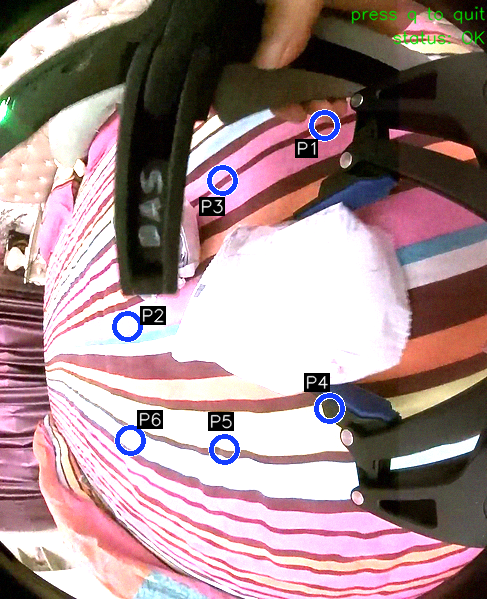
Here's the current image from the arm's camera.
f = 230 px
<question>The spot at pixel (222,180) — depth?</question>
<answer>16.8 cm</answer>
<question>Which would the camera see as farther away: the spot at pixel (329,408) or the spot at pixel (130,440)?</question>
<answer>the spot at pixel (130,440)</answer>
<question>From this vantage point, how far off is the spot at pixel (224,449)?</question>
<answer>14.1 cm</answer>
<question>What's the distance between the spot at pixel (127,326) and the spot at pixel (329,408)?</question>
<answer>21.8 cm</answer>
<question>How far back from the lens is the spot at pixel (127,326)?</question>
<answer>22.7 cm</answer>
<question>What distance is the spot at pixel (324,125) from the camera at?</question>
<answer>12.0 cm</answer>
